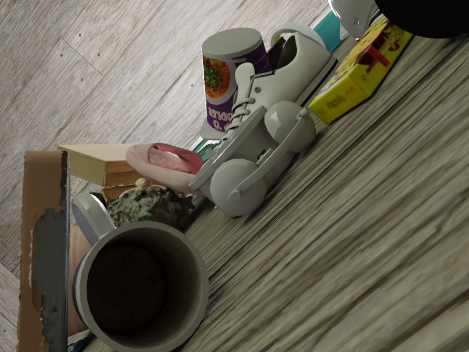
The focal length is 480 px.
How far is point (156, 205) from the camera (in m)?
0.676
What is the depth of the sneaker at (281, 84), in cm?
59.2
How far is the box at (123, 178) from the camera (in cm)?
89.7
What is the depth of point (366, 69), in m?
0.421
